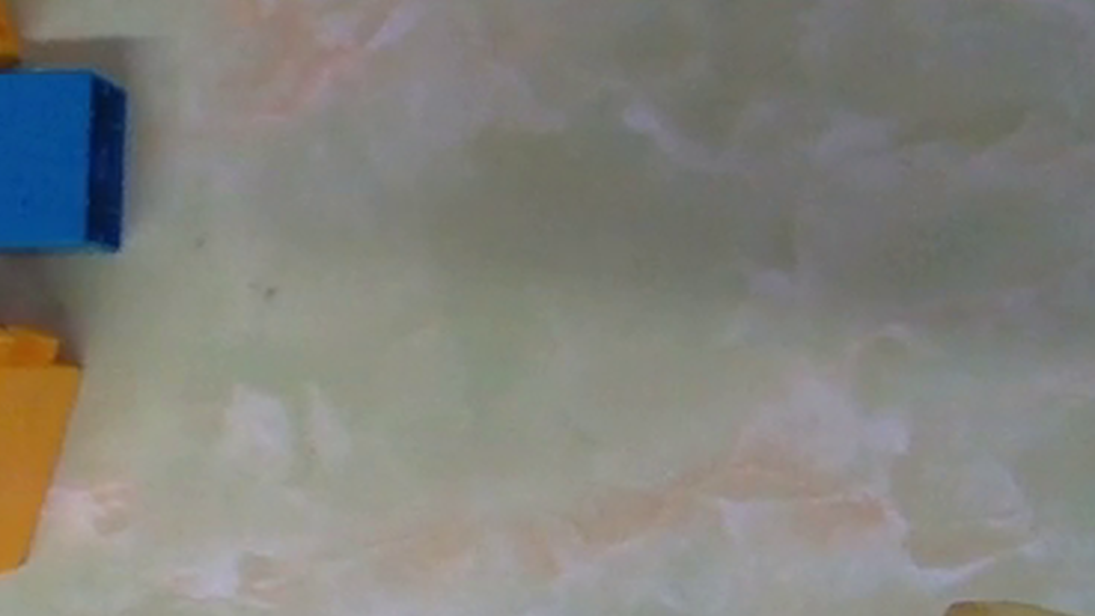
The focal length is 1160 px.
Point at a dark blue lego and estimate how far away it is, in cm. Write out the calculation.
Location: (10, 159)
Opposite edges: (4, 72), (4, 251)
Span in pixels = 251 - 72 = 179 px
Physical span ≈ 3.2 cm
Depth = focal length × physical span / span in pixels = 1160 × 3.2 / 179 = 20.7 cm
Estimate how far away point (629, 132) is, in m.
0.20
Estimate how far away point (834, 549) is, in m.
0.19
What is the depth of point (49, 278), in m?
0.22
